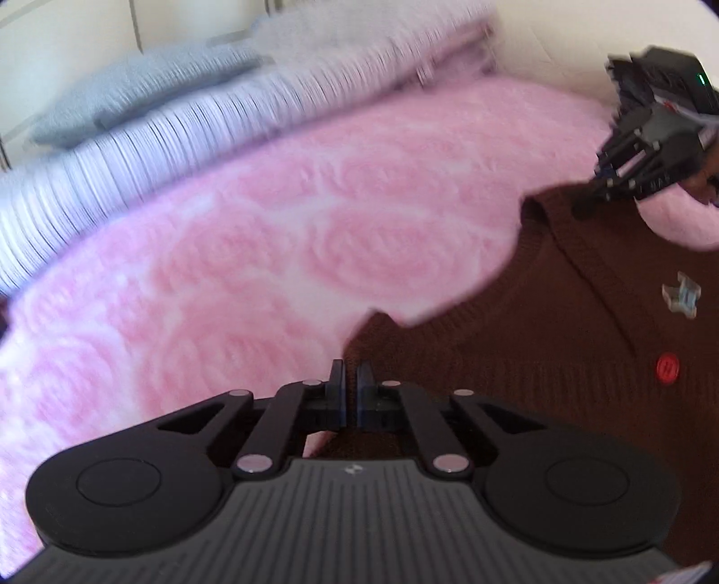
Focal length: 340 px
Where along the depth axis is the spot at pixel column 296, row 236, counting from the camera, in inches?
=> 10.8 in
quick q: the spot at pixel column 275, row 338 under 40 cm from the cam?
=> Yes
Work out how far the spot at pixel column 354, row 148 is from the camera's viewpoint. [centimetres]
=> 41.4 cm
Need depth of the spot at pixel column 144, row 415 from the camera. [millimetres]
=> 158 mm
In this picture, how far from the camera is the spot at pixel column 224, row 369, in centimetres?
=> 18.3 cm
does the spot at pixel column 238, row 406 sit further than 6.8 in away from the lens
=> No
